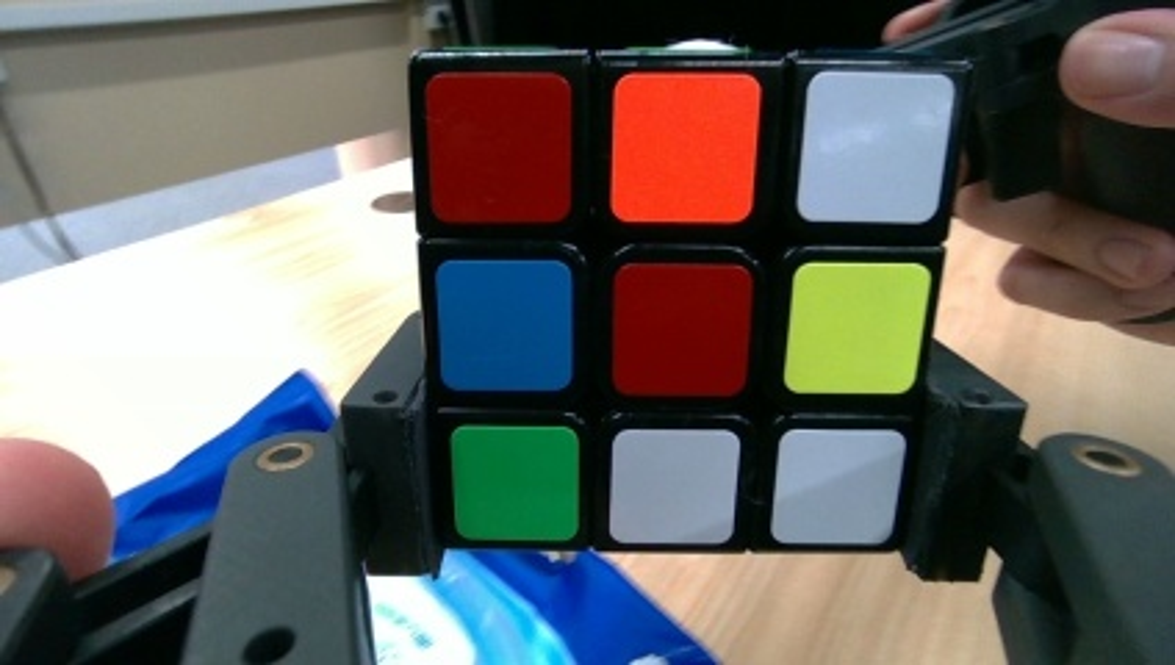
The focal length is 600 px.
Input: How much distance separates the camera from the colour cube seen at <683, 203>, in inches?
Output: The colour cube seen at <683, 203> sits about 2.8 in away.
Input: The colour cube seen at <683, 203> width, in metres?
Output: My estimate is 0.063 m.
